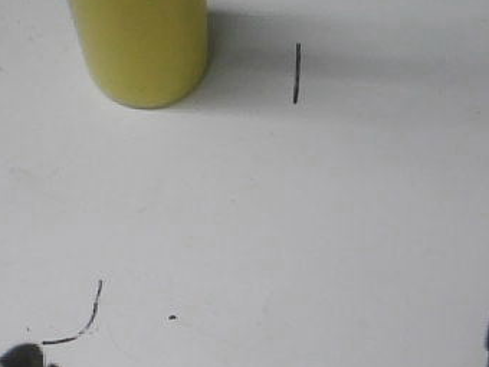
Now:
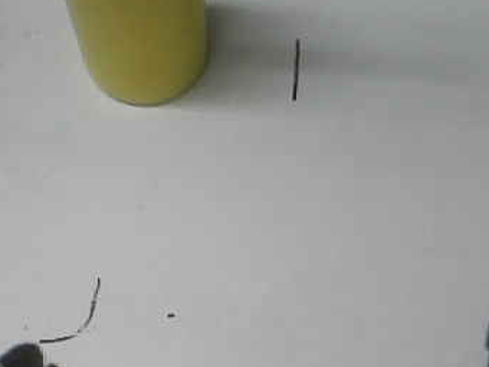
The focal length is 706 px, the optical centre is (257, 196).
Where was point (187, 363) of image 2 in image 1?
[188, 364]
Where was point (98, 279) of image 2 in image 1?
[100, 282]
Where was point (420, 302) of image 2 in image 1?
[421, 305]
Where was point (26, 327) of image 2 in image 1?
[28, 329]
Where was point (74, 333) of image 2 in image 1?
[75, 334]
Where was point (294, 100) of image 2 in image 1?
[295, 103]
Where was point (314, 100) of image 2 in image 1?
[315, 103]
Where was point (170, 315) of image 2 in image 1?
[171, 317]
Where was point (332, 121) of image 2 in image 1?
[333, 124]
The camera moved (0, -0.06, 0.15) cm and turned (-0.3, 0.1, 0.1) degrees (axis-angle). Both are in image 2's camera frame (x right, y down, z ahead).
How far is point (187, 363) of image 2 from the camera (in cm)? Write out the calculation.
Match in image 1: (188, 364)
Lens distortion: small
Corrected for the turn = (188, 364) rotated by (0.3, -0.1, -0.1) degrees = (187, 360)
Shift in y = 360 - 363 = -3 px, too small to triangulate
Estimated depth ≈ 30.4 cm
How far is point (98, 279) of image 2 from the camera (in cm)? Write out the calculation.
Match in image 1: (100, 282)
Lens distortion: small
Corrected for the turn = (100, 282) rotated by (0.3, -0.1, -0.1) degrees = (99, 279)
Shift in x = 99 - 98 = 1 px, too small to triangulate
Estimated depth ≈ 31.8 cm
